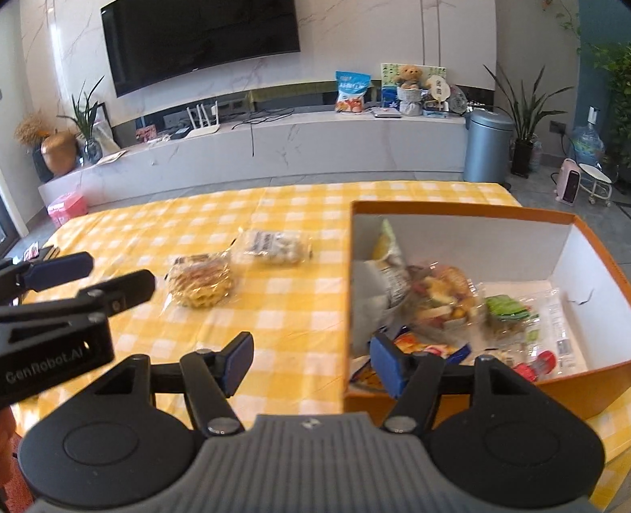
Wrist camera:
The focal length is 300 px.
Going straight from the surface at (x=290, y=70) to the surface at (x=93, y=113) covers 1384 mm.
Measured from the camera, the surface at (x=290, y=70) is 1485 mm away.
Seen from the camera, the surface at (x=383, y=42) lies at a depth of 1337 mm.
The extra depth of the surface at (x=142, y=216) over the surface at (x=353, y=310) is 321 mm.
As far as I can tell, the surface at (x=59, y=306) is 89 mm from the camera.
The depth at the surface at (x=93, y=113) is 1470 mm.
As far as I can tell, the surface at (x=245, y=450) is 47 mm from the camera.
